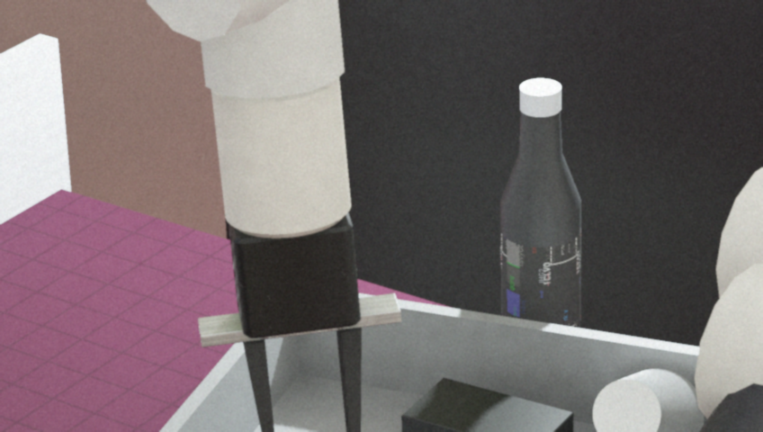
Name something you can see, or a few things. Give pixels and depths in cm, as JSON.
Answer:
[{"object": "bottle", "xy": [541, 218], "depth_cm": 202.1}]

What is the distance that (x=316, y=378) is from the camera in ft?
6.864

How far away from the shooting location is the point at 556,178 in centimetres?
202.0

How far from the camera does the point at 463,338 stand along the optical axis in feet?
6.660

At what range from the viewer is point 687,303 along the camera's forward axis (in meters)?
2.371

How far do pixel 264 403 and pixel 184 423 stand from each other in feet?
2.112

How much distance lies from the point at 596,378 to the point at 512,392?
0.227ft

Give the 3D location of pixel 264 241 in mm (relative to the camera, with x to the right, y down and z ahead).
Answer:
(-52, 11, 1224)

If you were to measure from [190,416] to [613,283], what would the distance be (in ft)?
1.998

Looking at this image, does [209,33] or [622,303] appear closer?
[209,33]

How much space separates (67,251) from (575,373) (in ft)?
1.650

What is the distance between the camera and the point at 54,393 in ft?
6.853

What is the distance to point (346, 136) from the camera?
2524 mm

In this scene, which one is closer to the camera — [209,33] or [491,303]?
[209,33]

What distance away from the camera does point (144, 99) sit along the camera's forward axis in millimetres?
4390

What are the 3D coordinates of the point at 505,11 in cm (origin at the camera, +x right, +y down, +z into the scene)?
(10.6, -17.6, 236.1)

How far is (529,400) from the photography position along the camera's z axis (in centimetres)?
197.2

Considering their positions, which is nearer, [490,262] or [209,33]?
[209,33]
